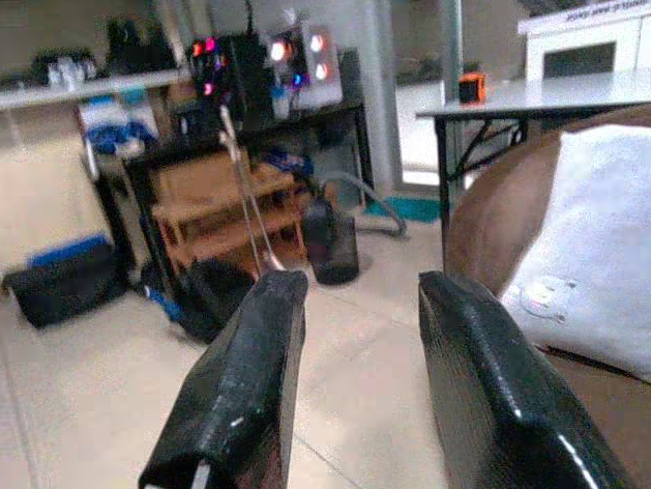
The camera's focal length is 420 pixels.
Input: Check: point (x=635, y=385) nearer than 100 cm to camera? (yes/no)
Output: Yes.
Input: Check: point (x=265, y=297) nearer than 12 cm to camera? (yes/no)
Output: Yes.
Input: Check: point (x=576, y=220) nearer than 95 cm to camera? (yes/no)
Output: Yes.
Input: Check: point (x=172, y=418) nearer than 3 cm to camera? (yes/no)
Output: No.
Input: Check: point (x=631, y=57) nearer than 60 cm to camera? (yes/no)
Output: No.
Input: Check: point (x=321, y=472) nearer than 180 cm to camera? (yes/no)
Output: Yes.
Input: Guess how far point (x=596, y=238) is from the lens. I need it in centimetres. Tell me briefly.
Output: Depth: 64.9 cm.
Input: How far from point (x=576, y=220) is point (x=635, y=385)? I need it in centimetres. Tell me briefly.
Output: Approximately 25.8 cm.
